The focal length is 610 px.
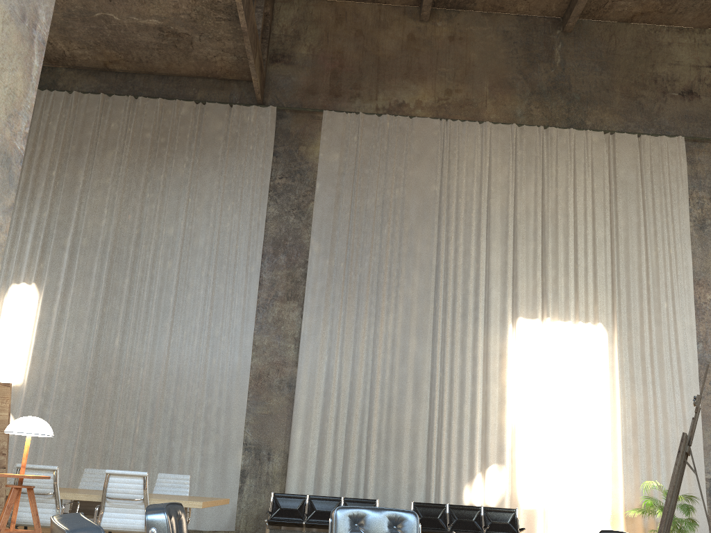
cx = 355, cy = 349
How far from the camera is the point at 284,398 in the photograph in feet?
38.2

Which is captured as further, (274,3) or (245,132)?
(274,3)

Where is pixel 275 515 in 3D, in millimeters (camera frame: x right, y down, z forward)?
(-1327, 2778, 10186)

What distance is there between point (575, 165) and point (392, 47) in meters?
4.74

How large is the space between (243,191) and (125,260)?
271cm

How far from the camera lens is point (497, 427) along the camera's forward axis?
11.5 meters

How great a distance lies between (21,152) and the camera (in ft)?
12.8

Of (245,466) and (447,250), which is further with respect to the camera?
(447,250)

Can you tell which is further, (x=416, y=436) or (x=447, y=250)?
(x=447, y=250)

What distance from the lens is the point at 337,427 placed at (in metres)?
11.4

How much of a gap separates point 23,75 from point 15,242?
9.39 meters

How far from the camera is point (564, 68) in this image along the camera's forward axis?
528 inches

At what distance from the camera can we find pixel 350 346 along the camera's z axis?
11.8 meters

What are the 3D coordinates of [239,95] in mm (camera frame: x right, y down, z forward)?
(-2486, -5423, 13045)

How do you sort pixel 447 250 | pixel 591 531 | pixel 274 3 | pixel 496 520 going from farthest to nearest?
pixel 274 3 > pixel 447 250 > pixel 591 531 > pixel 496 520

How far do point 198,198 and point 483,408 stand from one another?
7013 millimetres

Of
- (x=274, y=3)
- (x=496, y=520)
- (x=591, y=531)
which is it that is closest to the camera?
(x=496, y=520)

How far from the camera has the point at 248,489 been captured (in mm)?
11263

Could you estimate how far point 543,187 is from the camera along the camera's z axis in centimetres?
1262

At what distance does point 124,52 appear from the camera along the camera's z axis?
40.9ft

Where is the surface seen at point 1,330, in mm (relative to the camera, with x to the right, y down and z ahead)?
(-6735, -361, 11595)

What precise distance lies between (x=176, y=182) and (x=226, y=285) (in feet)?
8.05

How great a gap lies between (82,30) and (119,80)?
1263 millimetres
